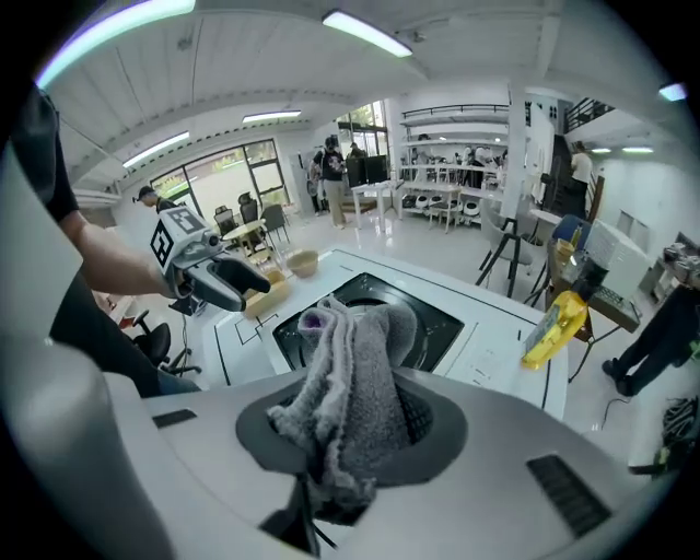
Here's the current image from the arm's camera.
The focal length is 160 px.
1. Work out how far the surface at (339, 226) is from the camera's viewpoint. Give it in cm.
350.9 cm.
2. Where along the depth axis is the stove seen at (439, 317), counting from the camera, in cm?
23.2 cm.
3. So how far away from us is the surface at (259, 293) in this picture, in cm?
50.2 cm.
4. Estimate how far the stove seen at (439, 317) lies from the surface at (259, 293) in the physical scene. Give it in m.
0.513 m.
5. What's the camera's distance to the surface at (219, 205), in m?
3.587 m.
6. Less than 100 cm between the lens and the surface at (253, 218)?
Nope.
